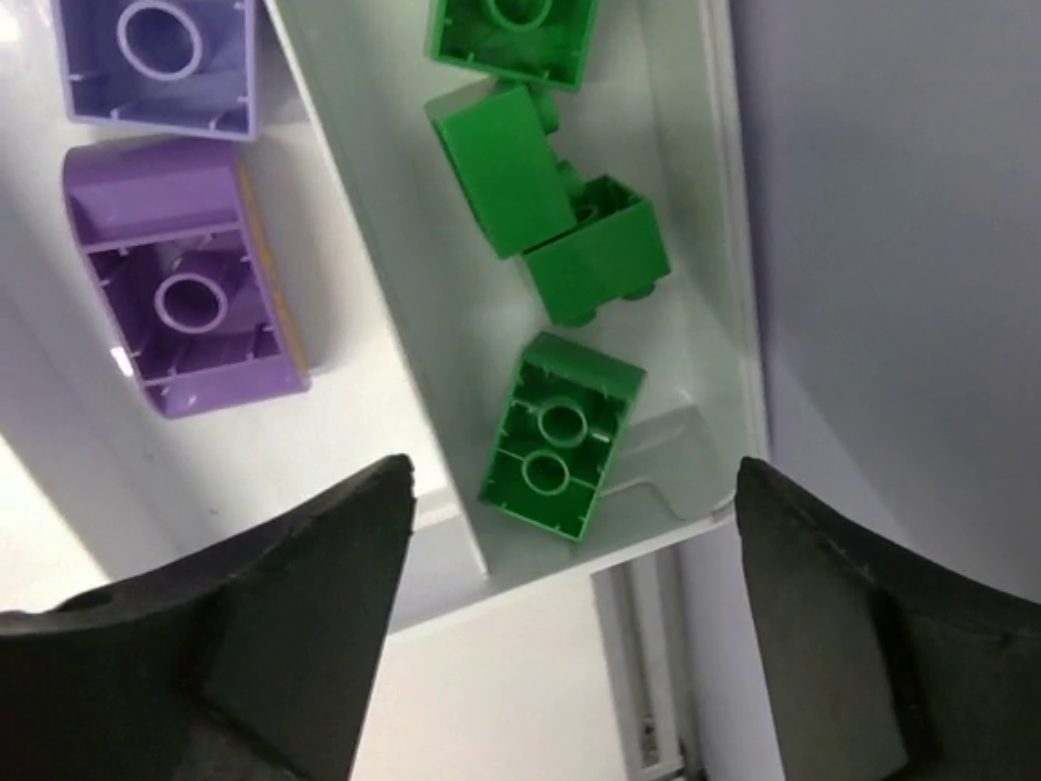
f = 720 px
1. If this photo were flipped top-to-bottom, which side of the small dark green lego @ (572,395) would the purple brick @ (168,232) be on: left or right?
Left.
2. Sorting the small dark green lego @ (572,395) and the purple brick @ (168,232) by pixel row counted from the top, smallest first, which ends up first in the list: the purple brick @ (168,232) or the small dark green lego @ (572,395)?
The purple brick.
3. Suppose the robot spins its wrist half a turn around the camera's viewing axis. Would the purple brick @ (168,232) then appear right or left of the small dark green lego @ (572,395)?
Right.
